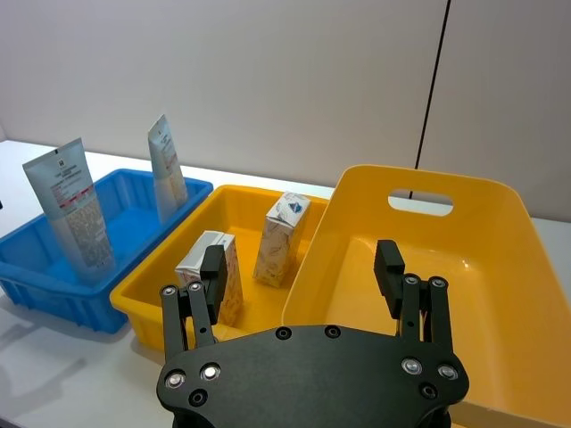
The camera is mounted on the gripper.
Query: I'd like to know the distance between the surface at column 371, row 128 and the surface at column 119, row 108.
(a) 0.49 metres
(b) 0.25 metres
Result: (a) 0.49 metres
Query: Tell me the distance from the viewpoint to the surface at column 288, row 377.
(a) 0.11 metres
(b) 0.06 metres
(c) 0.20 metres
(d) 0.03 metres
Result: (a) 0.11 metres
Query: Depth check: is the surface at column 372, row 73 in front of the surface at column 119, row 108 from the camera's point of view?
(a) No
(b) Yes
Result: (b) Yes
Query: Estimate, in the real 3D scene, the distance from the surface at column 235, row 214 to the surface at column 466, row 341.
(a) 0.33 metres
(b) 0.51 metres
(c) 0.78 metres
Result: (a) 0.33 metres
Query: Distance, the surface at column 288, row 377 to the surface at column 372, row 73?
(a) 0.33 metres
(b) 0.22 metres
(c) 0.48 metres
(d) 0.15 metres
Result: (c) 0.48 metres
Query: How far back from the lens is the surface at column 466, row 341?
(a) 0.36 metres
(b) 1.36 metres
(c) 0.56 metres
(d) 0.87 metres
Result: (a) 0.36 metres
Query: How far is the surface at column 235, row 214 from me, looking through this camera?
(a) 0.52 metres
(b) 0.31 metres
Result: (a) 0.52 metres
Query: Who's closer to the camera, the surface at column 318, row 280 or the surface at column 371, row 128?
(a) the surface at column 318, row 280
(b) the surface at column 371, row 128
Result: (a) the surface at column 318, row 280
